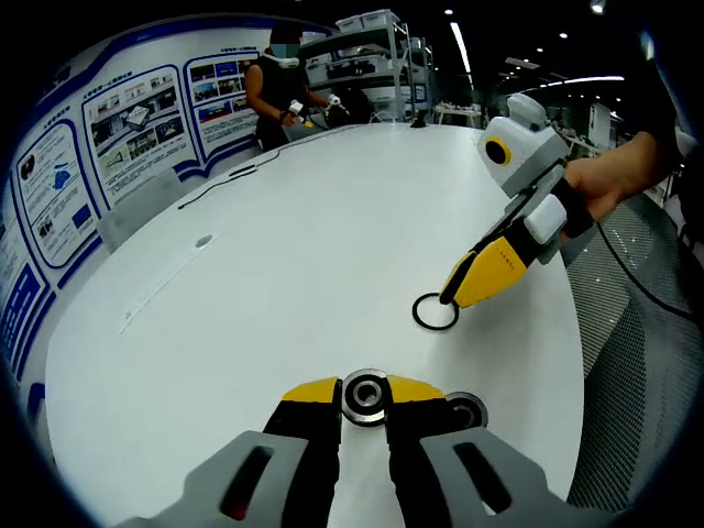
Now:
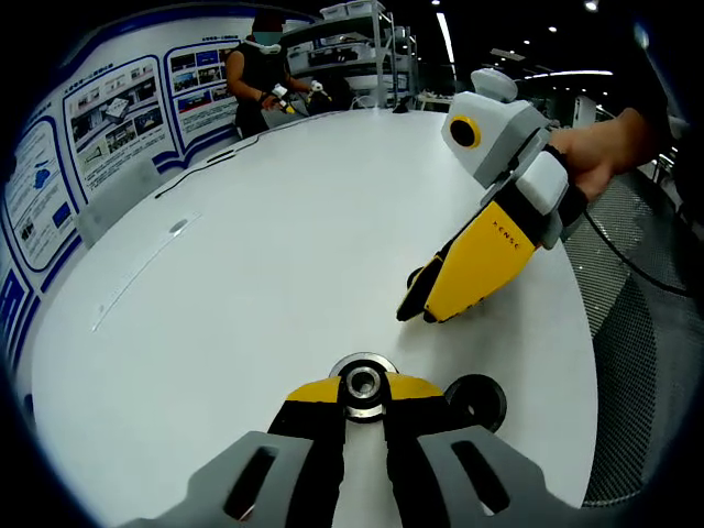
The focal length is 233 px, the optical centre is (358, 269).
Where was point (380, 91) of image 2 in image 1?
[398, 104]
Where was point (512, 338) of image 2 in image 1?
[503, 360]
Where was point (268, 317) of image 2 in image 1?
[290, 334]
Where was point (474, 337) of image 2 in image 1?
[468, 358]
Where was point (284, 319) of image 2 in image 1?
[304, 336]
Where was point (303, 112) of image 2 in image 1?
[322, 125]
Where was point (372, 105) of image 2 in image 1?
[390, 118]
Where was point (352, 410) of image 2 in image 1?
[356, 415]
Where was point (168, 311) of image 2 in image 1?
[197, 323]
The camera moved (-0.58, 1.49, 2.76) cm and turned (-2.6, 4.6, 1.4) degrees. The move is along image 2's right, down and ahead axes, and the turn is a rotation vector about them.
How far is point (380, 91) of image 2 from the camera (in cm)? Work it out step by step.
Match in image 1: (398, 104)
Lens distortion: too large to triangulate
Depth: about 177.3 cm
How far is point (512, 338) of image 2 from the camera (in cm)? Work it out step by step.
Match in image 1: (503, 360)
Lens distortion: too large to triangulate
Depth: about 14.7 cm
